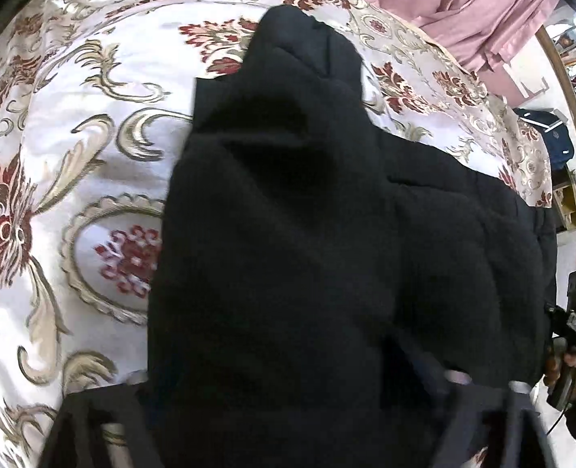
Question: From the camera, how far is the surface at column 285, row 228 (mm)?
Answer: That's 89 millimetres.

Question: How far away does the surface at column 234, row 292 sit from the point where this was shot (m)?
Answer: The surface at column 234, row 292 sits about 0.077 metres away.

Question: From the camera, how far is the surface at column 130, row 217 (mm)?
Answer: Approximately 104 millimetres.

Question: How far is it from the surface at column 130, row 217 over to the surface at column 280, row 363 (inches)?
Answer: That's roughly 3.7 inches.

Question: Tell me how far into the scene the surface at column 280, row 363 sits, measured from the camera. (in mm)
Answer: Around 70 millimetres.

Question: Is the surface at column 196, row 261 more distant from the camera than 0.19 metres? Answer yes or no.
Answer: No

